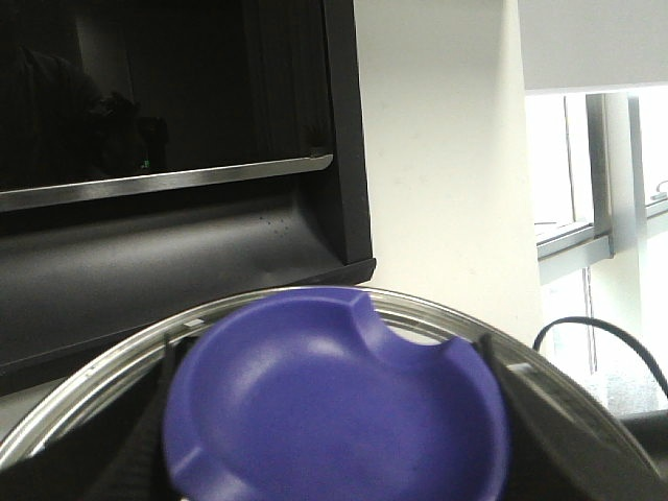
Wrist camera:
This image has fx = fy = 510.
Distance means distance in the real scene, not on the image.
**Pixel 189,302 is how far from pixel 134,466? Reply in plain English.**
Measured point to point, pixel 134,466 and pixel 189,302 are 346 mm apart.

**depth from camera for the lid at pixel 334,402
Reply in plain English.**
Judging by eye, the lid at pixel 334,402 is 89 mm from the camera.

**Distance from pixel 77,427 to the lid at pixel 334,402? Reply in plain English.**
Between the lid at pixel 334,402 and pixel 77,427, the distance is 40 mm.

**What is the distance between the camera and pixel 277,251? Reply in plain English.**
From the lens, pixel 277,251 is about 459 mm away.

